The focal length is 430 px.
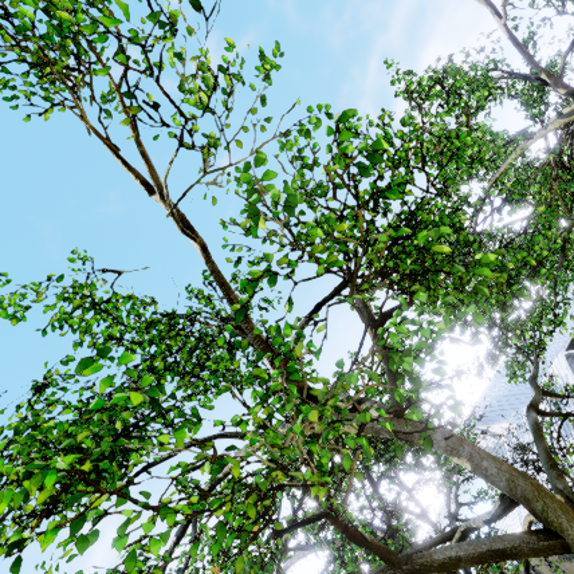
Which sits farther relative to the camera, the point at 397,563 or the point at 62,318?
the point at 62,318

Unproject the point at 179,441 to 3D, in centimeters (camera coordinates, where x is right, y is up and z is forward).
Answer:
(-58, -85, 258)

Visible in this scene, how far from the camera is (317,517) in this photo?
173 inches

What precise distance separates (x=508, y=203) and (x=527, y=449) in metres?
16.7

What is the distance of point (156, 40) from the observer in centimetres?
351

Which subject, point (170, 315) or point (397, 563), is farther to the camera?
point (170, 315)

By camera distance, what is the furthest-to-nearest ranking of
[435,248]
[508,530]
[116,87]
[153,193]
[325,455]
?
[508,530] → [153,193] → [116,87] → [325,455] → [435,248]

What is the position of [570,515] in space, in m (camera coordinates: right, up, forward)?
(3.48, -2.78, 5.09)

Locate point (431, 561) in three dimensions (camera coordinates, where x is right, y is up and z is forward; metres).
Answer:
(1.84, -3.40, 5.47)

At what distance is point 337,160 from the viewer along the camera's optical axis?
6895 mm

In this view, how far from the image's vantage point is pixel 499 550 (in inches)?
207

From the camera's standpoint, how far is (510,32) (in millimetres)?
11033

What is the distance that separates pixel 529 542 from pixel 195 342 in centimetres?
635

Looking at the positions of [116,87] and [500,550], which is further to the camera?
[116,87]

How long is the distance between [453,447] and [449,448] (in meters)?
0.06

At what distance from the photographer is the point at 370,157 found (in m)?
3.03

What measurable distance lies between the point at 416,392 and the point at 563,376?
2155cm

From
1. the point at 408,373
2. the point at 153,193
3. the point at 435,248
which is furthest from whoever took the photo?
the point at 153,193

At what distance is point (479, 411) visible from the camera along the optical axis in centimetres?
3204

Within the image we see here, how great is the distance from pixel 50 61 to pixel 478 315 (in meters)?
6.87

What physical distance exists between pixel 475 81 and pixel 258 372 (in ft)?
39.9

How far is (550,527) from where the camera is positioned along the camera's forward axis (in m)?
5.18

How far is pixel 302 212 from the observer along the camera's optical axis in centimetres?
653
